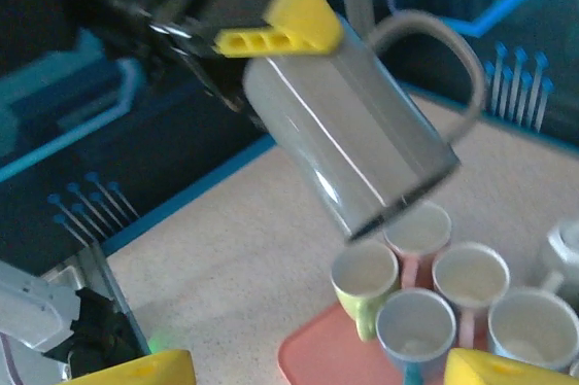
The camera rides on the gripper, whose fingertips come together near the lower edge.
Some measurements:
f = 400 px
the mug at (348, 139) relative to the jaws, all three axes please
Answer in cm. Round it.
right: 2 centimetres; up: 2 centimetres; forward: 13 centimetres
